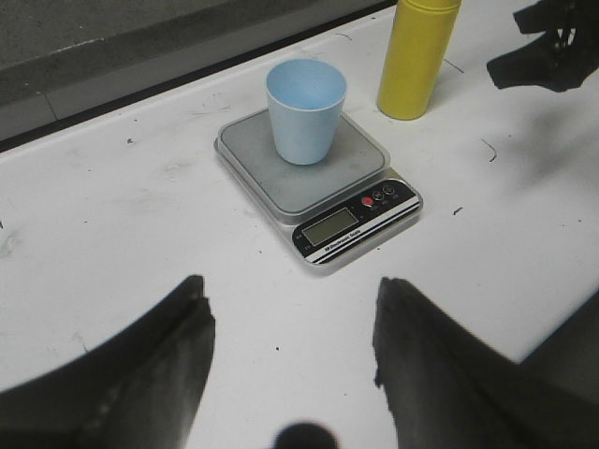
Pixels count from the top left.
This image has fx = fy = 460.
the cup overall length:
10 cm
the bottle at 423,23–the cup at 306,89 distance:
14 cm
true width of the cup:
6 cm
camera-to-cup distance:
46 cm
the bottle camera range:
47 cm
